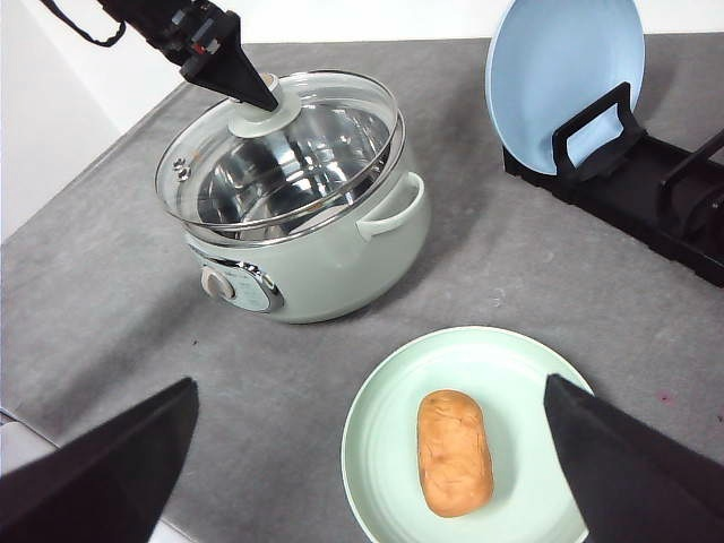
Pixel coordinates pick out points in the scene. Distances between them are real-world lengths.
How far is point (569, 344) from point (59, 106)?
5.089 feet

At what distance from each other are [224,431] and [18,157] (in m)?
1.284

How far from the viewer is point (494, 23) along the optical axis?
79.6 cm

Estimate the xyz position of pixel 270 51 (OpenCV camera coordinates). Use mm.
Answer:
(-199, -431, 1013)

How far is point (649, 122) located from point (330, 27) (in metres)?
0.604

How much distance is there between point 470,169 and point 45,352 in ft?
1.843

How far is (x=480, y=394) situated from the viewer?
1.404ft

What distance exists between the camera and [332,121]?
564 mm

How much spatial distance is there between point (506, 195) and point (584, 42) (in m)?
0.172

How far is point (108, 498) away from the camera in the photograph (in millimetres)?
87

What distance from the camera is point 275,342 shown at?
1.751 ft

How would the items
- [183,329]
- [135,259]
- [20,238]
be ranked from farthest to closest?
[20,238]
[135,259]
[183,329]

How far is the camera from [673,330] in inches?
16.68

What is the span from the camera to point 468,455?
354 millimetres

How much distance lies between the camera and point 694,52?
64.4 centimetres

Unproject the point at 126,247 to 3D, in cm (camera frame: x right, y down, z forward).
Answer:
(-34.4, -3.2, 71.9)

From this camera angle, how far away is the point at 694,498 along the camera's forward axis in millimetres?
75

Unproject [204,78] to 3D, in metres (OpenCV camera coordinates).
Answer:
(-0.142, -0.162, 0.435)

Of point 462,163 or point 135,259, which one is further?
point 135,259

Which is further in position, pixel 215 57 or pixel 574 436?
pixel 215 57

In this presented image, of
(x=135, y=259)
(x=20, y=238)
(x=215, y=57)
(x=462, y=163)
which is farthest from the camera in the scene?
(x=20, y=238)

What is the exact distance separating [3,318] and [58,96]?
1010mm

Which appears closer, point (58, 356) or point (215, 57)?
point (215, 57)
